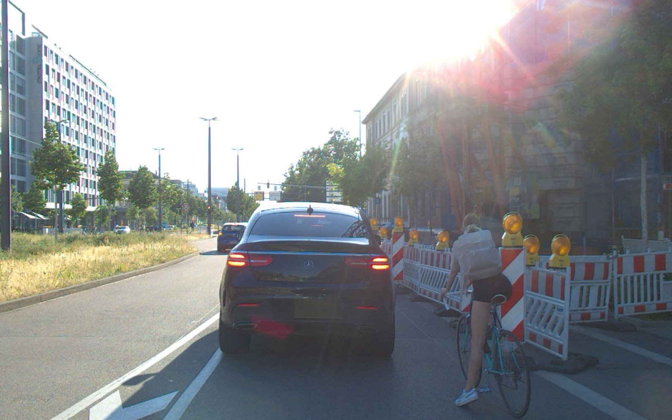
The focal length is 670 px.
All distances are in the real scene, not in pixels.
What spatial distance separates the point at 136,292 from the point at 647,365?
10.1m

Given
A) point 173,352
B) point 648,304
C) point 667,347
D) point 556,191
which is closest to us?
point 173,352

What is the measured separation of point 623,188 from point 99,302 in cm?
1263

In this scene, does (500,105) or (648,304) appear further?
(500,105)

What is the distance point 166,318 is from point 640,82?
8.45 m

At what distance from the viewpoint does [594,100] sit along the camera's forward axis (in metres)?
12.0

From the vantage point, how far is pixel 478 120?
16160 mm

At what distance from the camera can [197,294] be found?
13.9 m

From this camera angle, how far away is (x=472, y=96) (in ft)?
50.6

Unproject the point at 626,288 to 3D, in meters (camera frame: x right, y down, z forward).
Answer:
(4.62, 1.19, 10.82)

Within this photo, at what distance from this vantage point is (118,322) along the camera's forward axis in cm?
988

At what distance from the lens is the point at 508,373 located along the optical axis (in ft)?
18.4

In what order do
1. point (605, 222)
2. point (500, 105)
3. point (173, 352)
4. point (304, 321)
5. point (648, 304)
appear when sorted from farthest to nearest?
point (605, 222), point (500, 105), point (648, 304), point (173, 352), point (304, 321)

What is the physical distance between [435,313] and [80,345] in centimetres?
603

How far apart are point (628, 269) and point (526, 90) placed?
25.1 ft

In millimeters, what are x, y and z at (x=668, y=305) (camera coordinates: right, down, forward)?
(5232, 1433, 10674)

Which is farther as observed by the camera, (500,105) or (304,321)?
(500,105)

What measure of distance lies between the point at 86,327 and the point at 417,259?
7.81 metres

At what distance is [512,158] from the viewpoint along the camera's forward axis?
17196 mm

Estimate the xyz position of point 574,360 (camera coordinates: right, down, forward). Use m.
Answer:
(2.57, 1.55, 7.31)

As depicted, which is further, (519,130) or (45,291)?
(519,130)

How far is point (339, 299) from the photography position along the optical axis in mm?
7049

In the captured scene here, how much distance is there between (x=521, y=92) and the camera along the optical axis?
1730 centimetres
